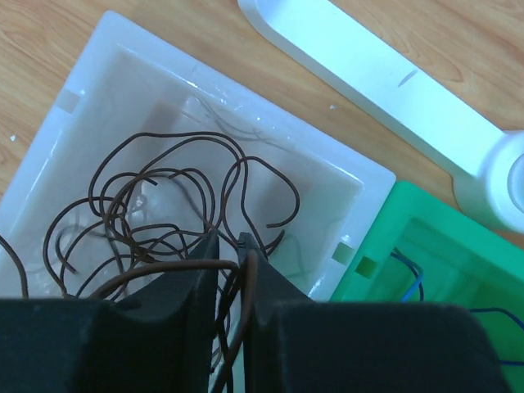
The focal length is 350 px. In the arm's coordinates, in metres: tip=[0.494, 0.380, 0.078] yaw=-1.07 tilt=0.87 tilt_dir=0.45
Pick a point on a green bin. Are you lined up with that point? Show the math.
Green bin: pixel (494, 264)
Going straight down, the gripper lands at: (228, 229)
Gap right in the image ≈ 0.099 m
Gap up in the image ≈ -0.006 m
Image right, in the arm's axes = (cos(yaw), sin(yaw)) = (cos(-1.07), sin(-1.07)) = (0.480, -0.877)
Image up, in the arm's axes = (-sin(yaw), cos(yaw)) = (0.877, 0.480)
Move = gap right × image right + gap up × image up = 0.099 × (0.480, -0.877) + (-0.006) × (0.877, 0.480) = (0.042, -0.090) m
New position = tip + move = (0.494, 0.380) + (0.042, -0.090) = (0.536, 0.290) m
Length of the move = √(0.042² + (-0.090)²) = 0.099 m
Lined up (within 0.02 m)? 0.099 ≥ 0.02, so no
